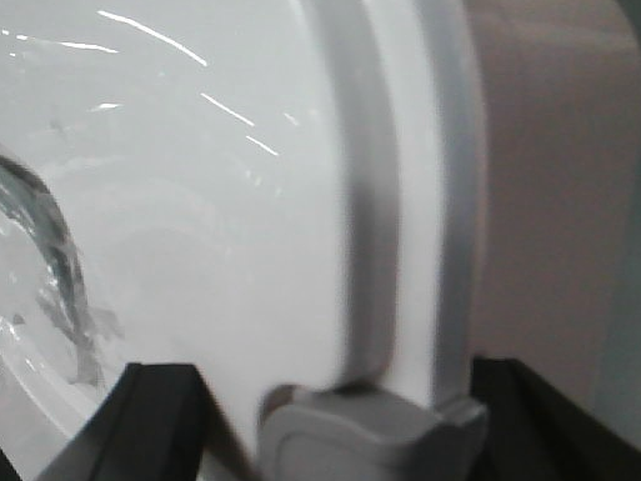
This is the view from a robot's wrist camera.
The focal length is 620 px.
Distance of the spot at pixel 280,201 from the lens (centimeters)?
Looks like 9.0 centimeters.
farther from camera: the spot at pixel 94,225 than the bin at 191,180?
yes
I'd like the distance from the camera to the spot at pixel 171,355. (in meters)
Roughly 0.121 meters from the viewpoint.
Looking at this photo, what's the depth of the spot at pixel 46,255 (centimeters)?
Approximately 15.6 centimeters.
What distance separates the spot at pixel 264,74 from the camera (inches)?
That's 3.4 inches.
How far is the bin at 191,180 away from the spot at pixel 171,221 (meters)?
approx 0.011 meters
